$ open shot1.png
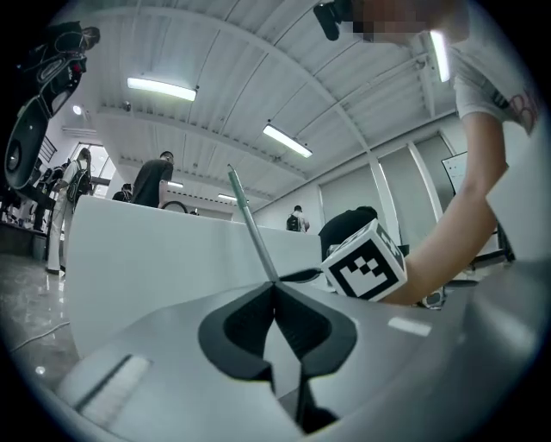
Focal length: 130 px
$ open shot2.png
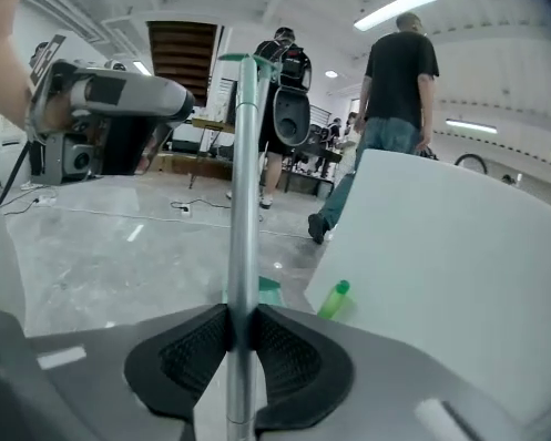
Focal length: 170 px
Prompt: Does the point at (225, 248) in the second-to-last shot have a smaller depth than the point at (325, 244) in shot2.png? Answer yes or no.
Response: Yes.

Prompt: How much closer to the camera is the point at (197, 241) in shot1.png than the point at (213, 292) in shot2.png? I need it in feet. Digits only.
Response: 1.1

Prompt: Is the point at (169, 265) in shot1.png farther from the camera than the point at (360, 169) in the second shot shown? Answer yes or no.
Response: No.

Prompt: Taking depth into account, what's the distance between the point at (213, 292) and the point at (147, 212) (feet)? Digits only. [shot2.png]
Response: 2.7

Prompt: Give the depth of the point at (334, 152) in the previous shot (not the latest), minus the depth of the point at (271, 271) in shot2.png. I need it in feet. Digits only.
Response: 6.6

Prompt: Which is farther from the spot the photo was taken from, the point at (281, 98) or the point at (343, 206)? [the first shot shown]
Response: point at (343, 206)

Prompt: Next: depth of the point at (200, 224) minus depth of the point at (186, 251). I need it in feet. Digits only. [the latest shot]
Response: 1.0

